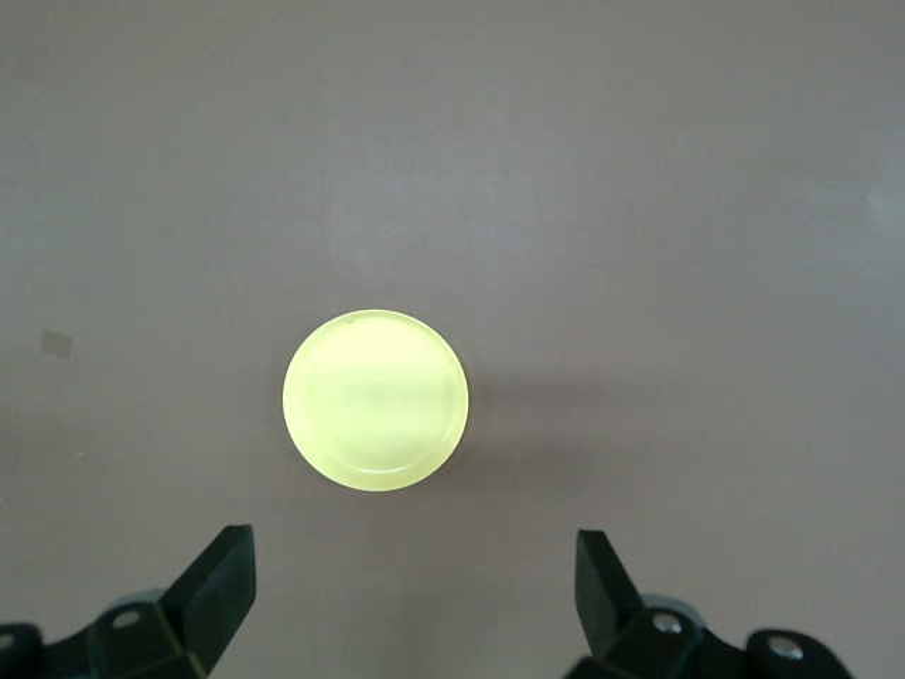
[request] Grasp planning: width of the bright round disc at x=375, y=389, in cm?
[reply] 18.5
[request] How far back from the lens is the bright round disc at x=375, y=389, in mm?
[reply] 562
